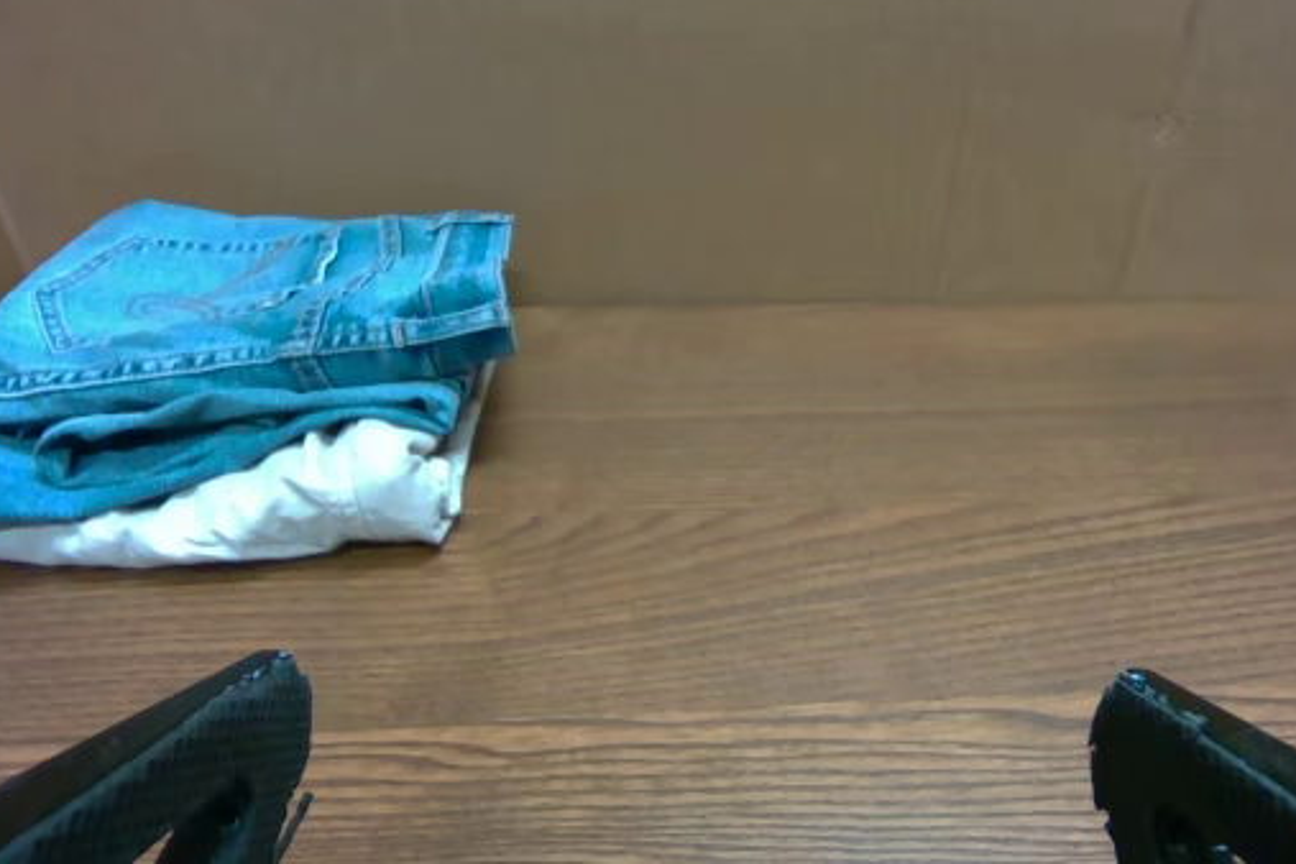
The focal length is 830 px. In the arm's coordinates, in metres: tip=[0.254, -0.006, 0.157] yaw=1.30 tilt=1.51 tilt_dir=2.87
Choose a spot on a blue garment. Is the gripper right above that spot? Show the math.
Blue garment: at (213, 331)
Going straight down, the gripper lands: below the image
Error right in the image ≈ -0.230 m
Error up in the image ≈ 0.288 m
Image right, in the arm's axes = (cos(yaw), sin(yaw)) = (cos(1.30), sin(1.30)) = (0.267, 0.964)
Image up, in the arm's axes = (-sin(yaw), cos(yaw)) = (-0.964, 0.267)
Move = error right × image right + error up × image up = -0.230 × (0.267, 0.964) + 0.288 × (-0.964, 0.267) = (-0.339, -0.145) m
Goal = tip + move = (0.254, -0.006) + (-0.339, -0.145) = (-0.085, -0.151) m
Distance to move = √((-0.339)² + (-0.145)²) = 0.369 m
Lined up (within 0.02 m)? 0.369 ≥ 0.02, so no
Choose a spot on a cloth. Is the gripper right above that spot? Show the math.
Cloth: at (356, 484)
Going straight down, the gripper lands: below the image
Error right in the image ≈ -0.146 m
Error up in the image ≈ 0.222 m
Image right, in the arm's axes = (cos(yaw), sin(yaw)) = (cos(1.30), sin(1.30)) = (0.267, 0.964)
Image up, in the arm's axes = (-sin(yaw), cos(yaw)) = (-0.964, 0.267)
Move = error right × image right + error up × image up = -0.146 × (0.267, 0.964) + 0.222 × (-0.964, 0.267) = (-0.253, -0.081) m
Goal = tip + move = (0.254, -0.006) + (-0.253, -0.081) = (0.001, -0.087) m
Distance to move = √((-0.253)² + (-0.081)²) = 0.266 m
Lined up (within 0.02 m)? 0.266 ≥ 0.02, so no
